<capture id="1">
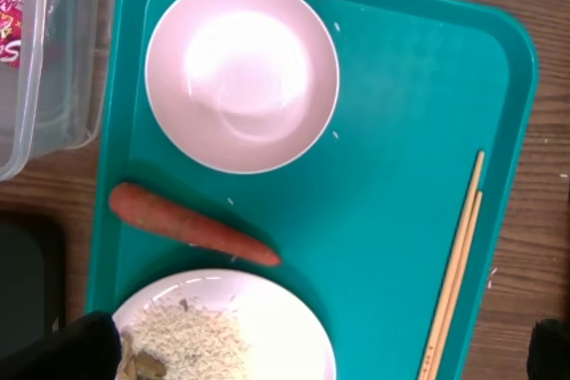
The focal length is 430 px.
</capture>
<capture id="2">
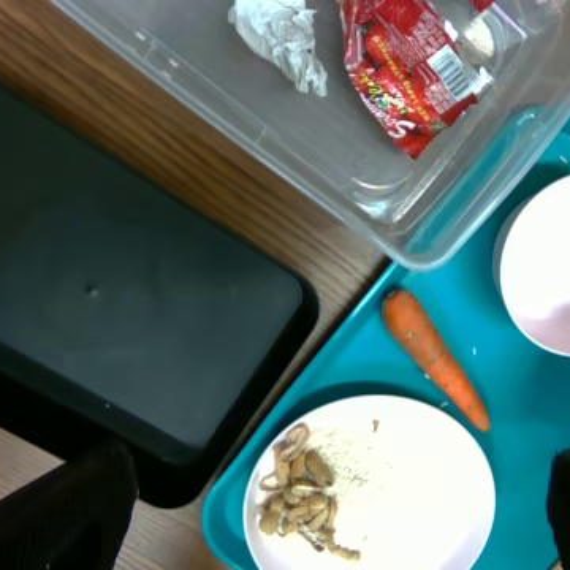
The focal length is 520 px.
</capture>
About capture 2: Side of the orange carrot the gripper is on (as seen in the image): left
